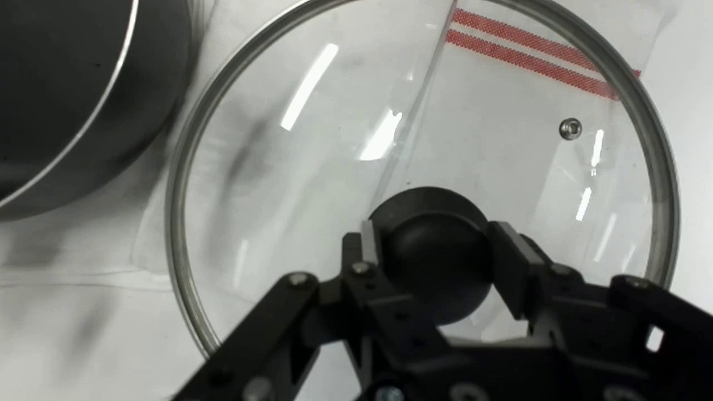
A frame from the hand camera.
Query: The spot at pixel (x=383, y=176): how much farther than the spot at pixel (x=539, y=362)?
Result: roughly 7.7 inches
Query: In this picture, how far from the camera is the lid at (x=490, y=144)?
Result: roughly 11.5 inches
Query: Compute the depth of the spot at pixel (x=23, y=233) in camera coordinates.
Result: roughly 10.6 inches
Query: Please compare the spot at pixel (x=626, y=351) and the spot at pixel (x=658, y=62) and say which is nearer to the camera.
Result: the spot at pixel (x=626, y=351)
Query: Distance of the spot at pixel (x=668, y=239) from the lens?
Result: roughly 7.8 inches
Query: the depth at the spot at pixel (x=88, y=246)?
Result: roughly 10.8 inches
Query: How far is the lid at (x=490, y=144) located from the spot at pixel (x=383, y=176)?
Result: roughly 3.1 inches
